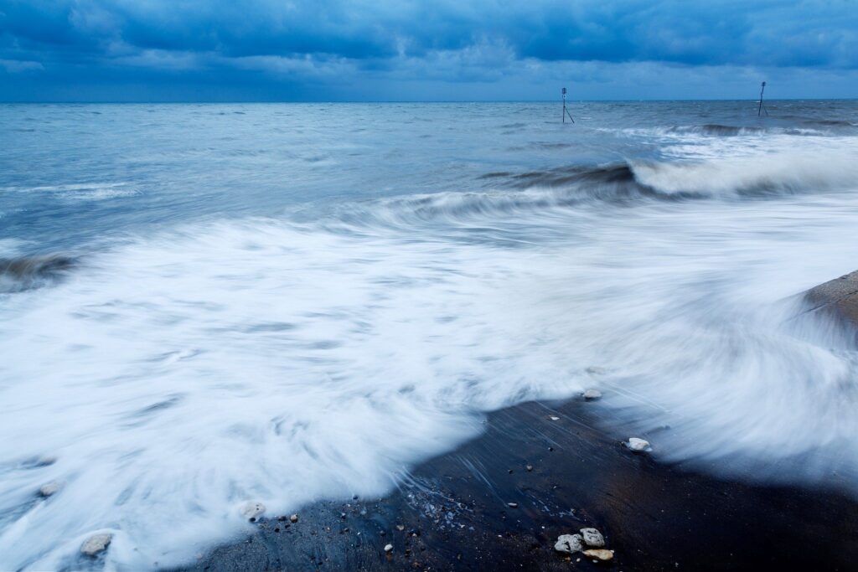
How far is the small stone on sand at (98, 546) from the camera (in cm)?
208.0
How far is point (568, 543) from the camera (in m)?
2.004
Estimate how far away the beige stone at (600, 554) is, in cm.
195.6
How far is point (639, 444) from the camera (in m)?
2.596
